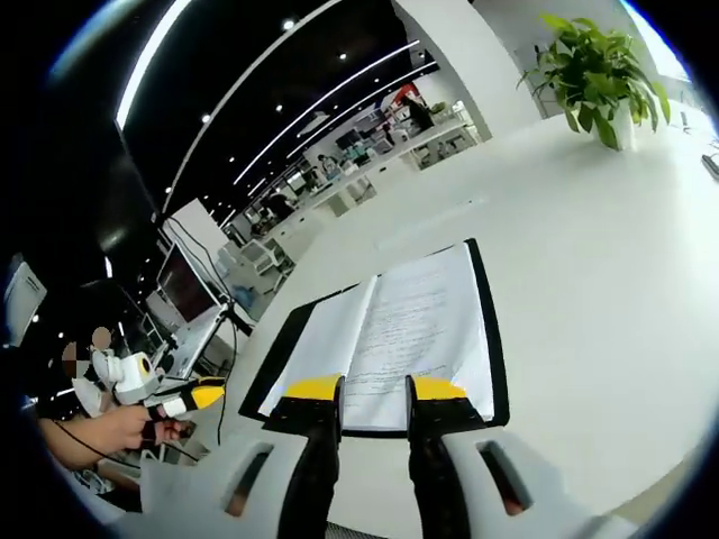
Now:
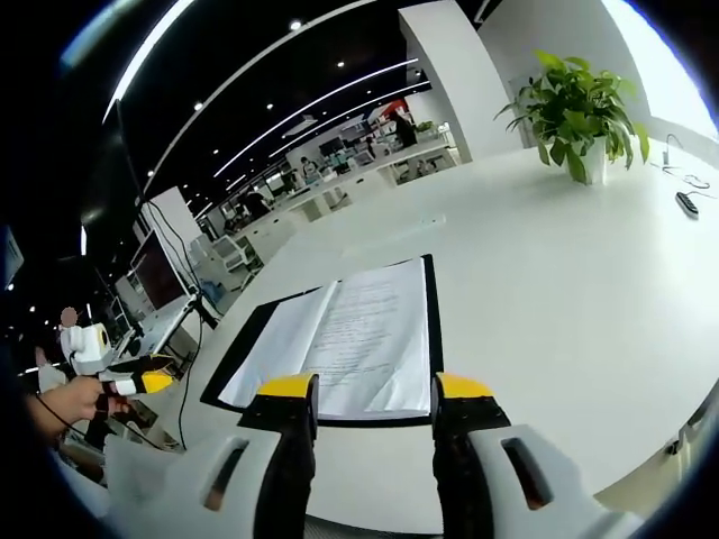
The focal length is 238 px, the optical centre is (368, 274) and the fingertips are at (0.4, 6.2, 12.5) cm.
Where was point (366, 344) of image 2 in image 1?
[417, 344]
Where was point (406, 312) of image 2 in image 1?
[457, 305]
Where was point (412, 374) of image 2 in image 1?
[473, 375]
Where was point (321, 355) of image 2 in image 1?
[369, 360]
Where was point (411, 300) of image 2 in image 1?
[461, 291]
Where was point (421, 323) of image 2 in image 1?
[476, 317]
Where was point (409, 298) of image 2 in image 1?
[458, 289]
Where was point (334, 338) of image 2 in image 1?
[380, 340]
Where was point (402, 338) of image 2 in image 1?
[457, 335]
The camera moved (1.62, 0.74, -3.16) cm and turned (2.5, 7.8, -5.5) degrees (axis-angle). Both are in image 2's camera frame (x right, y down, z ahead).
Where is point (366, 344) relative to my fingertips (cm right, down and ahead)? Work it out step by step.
Match in image 1: (417, 344)
Lens distortion: too large to triangulate
Depth by eye ≈ 31.2 cm
Right of the camera ≈ -0.3 cm
Down from the camera ≈ 9.5 cm
Offset = (right, down, depth) - fingertips = (-0.3, 9.5, 31.2) - (0.4, 6.2, 12.5) = (-0.7, 3.3, 18.7) cm
Between the fingers? no
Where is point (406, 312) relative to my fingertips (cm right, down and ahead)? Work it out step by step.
Match in image 1: (457, 305)
Lens distortion: too large to triangulate
Depth by eye ≈ 33.3 cm
Right of the camera ≈ 5.3 cm
Down from the camera ≈ 5.5 cm
Offset = (right, down, depth) - fingertips = (5.3, 5.5, 33.3) - (0.4, 6.2, 12.5) = (4.9, -0.7, 20.8) cm
Between the fingers? no
